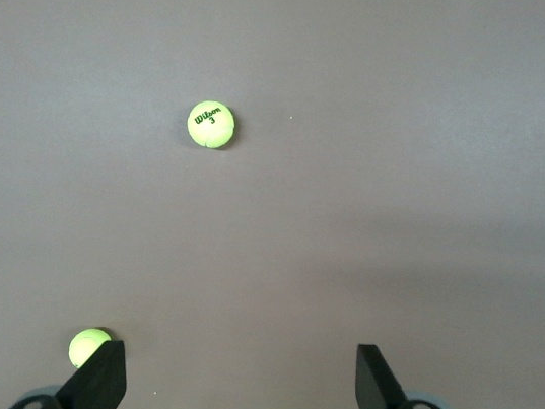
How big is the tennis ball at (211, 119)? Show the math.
True size ≈ 6.7 cm
Edge pixels: (211, 100), (211, 147)
Size in the image = 147 − 100 = 47 px
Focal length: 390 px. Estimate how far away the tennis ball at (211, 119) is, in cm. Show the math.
Depth = focal length × true size ÷ size in the image = 390 × 6.7 ÷ 47 = 55.6 cm
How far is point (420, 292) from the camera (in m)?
0.659
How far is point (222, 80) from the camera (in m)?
0.614
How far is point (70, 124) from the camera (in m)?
0.627
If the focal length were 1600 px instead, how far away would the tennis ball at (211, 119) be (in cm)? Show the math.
Depth = focal length × true size ÷ size in the image = 1600 × 6.7 ÷ 47 = 228.1 cm
